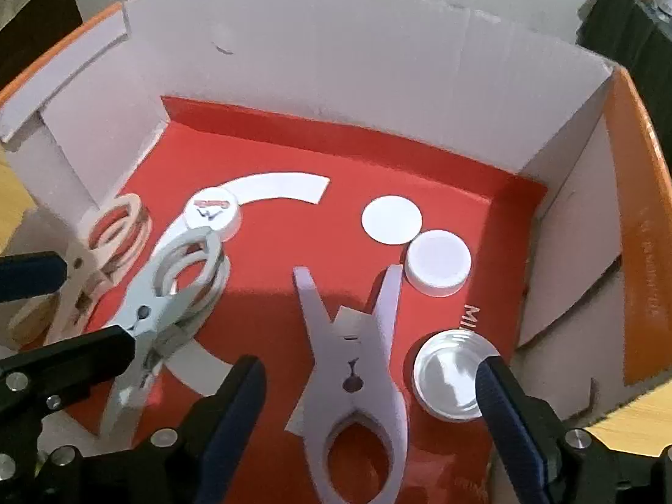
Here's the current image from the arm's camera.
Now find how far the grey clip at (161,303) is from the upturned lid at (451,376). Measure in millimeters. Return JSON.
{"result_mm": 129}

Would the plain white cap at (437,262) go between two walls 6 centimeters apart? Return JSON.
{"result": true}

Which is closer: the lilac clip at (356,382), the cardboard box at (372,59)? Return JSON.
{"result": "lilac clip"}

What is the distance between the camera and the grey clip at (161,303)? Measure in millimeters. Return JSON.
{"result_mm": 147}

